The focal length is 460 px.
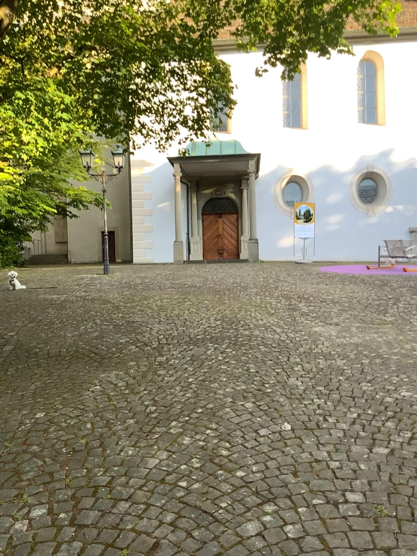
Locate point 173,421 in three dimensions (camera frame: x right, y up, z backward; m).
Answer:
(-0.22, -0.98, -3.04)

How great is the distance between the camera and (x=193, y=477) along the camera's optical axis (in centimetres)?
232

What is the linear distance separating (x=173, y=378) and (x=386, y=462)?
6.66ft

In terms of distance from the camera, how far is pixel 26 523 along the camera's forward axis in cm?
207

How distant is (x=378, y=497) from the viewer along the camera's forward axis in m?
2.08

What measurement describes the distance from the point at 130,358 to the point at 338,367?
2117mm

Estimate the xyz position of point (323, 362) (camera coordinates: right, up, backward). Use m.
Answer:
(1.03, -0.81, -4.09)

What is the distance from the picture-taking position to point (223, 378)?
3895 millimetres

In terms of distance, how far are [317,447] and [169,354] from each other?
2.50 metres

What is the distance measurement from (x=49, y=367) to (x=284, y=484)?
3246 mm

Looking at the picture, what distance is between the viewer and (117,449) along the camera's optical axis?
106 inches

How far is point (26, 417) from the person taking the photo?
336 cm

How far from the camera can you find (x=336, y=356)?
13.9 feet

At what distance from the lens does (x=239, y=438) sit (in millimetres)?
2717

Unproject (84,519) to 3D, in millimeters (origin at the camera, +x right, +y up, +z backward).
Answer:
(-551, -1108, -2066)

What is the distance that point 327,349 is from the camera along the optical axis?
4.48 m

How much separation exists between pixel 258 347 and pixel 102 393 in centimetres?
175
